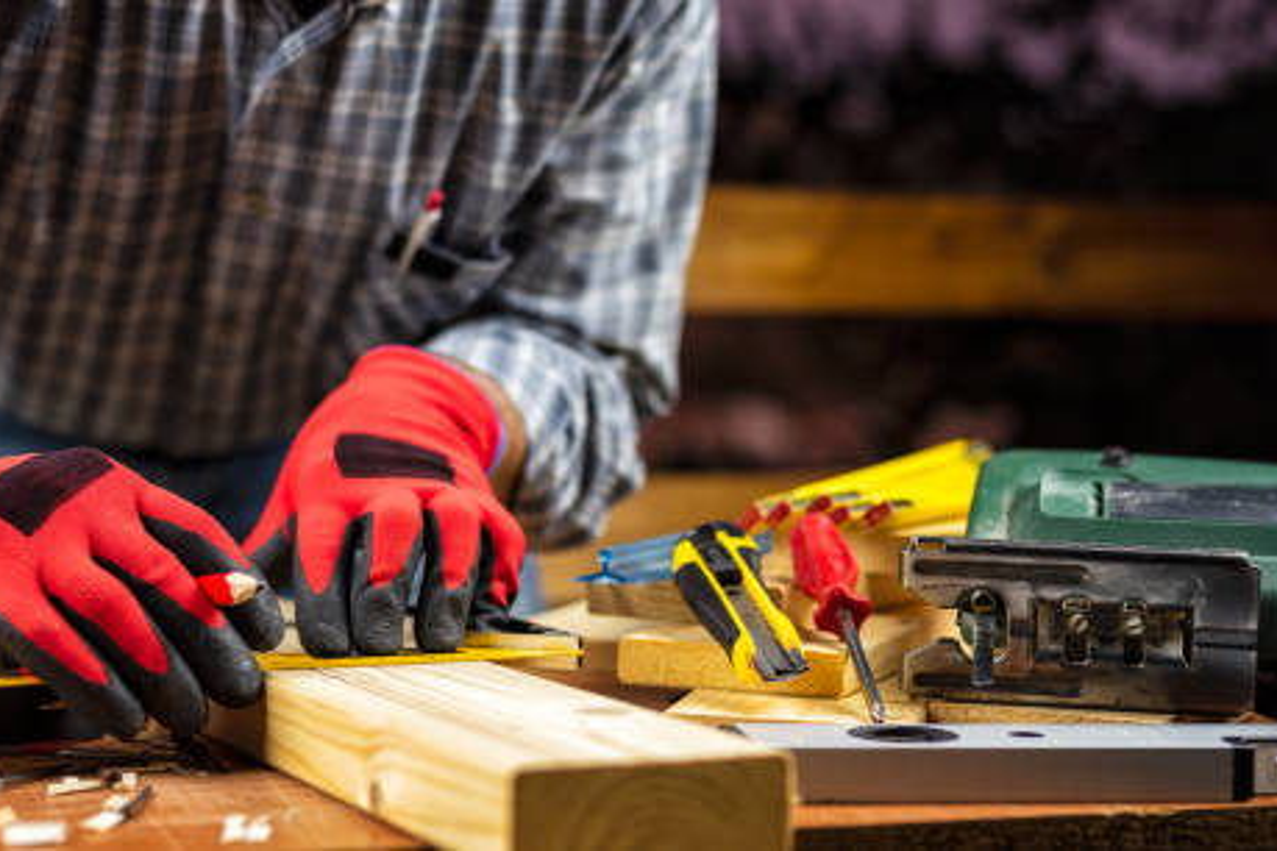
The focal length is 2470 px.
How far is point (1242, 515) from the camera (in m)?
1.112
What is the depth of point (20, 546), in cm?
99.3
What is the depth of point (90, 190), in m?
1.481
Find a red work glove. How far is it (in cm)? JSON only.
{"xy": [34, 574], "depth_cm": 98.9}
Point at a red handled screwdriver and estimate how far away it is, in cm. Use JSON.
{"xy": [836, 590], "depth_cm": 108.9}
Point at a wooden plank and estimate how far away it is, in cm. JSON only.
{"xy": [822, 654], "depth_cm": 107.5}
